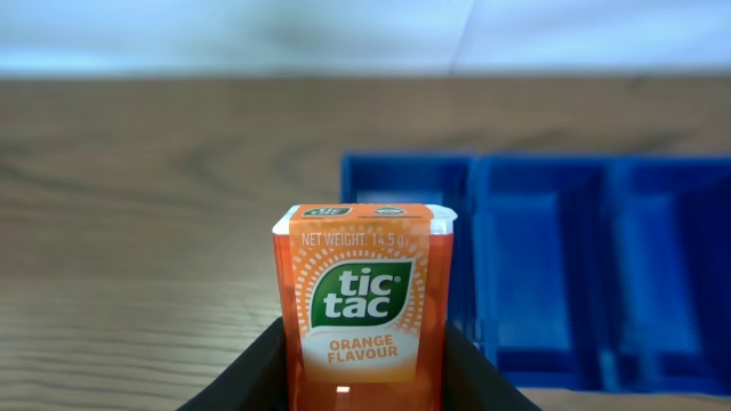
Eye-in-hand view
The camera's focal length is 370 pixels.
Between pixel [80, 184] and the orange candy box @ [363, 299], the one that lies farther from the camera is pixel [80, 184].
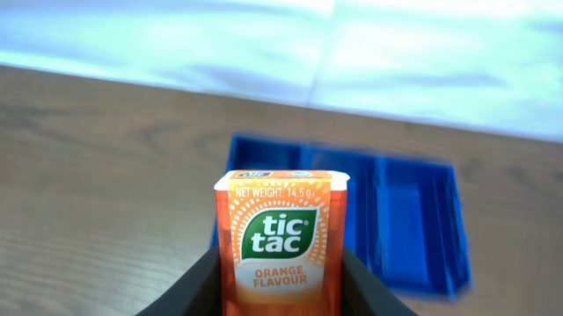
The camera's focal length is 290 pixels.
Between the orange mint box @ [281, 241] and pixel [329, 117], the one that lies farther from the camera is pixel [329, 117].
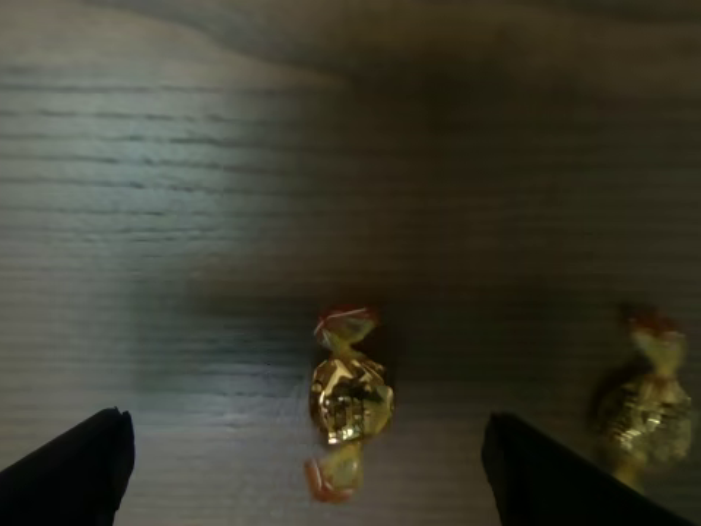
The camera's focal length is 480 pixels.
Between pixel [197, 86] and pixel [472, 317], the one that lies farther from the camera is pixel [472, 317].
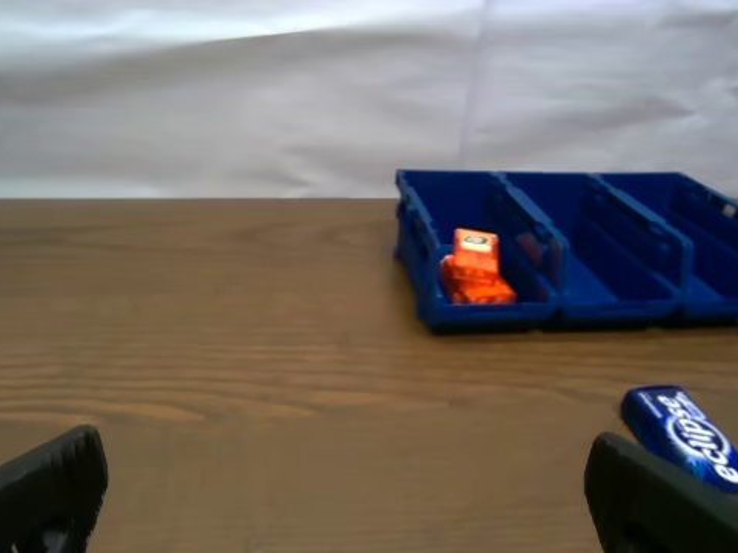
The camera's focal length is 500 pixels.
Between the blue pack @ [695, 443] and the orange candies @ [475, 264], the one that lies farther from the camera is the orange candies.
